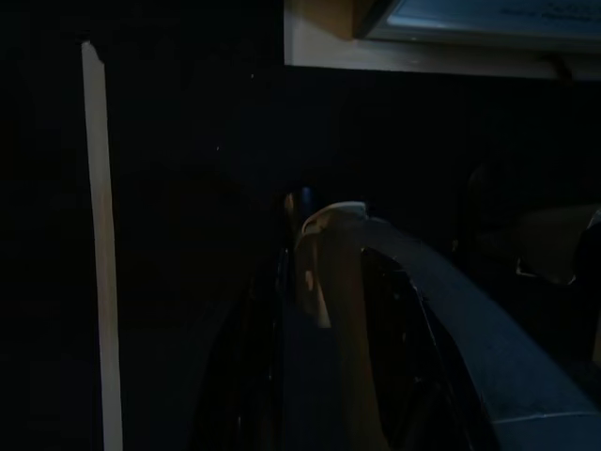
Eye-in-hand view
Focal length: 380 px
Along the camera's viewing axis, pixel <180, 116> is 24.2 inches out.
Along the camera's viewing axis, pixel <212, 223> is 25.5 inches out.
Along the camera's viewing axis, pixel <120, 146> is 24.2 inches out.
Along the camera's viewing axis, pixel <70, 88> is 23.3 inches out.
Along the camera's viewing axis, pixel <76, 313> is 25.7 inches out.
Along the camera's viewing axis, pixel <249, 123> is 24.6 inches out.
